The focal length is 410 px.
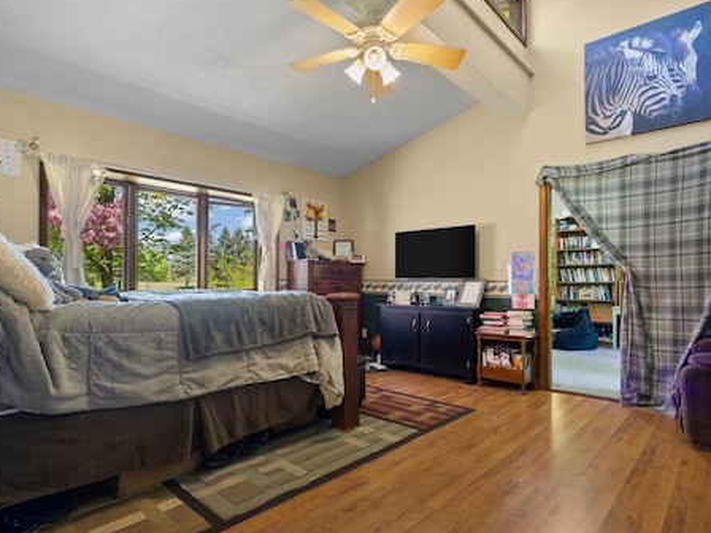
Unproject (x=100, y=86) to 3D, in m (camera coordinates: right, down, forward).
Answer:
(-1.95, -1.38, 3.42)

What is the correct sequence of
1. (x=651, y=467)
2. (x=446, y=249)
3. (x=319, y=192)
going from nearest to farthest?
(x=651, y=467) → (x=446, y=249) → (x=319, y=192)

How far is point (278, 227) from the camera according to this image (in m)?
4.90

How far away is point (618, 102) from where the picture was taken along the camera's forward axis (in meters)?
3.40

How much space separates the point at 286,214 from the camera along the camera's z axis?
16.6 ft

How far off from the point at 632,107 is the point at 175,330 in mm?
3760

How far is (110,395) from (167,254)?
276 centimetres

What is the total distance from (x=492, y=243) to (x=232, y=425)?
309cm

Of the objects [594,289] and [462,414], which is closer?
[462,414]

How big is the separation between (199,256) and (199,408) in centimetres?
273

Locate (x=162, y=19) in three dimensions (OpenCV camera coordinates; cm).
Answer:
(-125, -161, 291)

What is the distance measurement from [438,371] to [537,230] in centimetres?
173

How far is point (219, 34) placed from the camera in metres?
3.09

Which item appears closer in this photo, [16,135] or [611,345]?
[16,135]

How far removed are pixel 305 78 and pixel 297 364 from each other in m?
2.55

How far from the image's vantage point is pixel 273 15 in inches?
119

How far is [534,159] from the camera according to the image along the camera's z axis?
3.91m

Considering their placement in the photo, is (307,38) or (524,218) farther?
(524,218)

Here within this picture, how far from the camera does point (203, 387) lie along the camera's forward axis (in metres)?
1.99

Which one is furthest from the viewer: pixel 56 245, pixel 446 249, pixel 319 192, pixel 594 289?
pixel 594 289

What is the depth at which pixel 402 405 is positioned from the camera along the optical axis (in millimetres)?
3234

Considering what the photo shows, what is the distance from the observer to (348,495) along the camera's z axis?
185 cm

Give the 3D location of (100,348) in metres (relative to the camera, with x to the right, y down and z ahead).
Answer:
(-1.03, 0.34, 1.74)
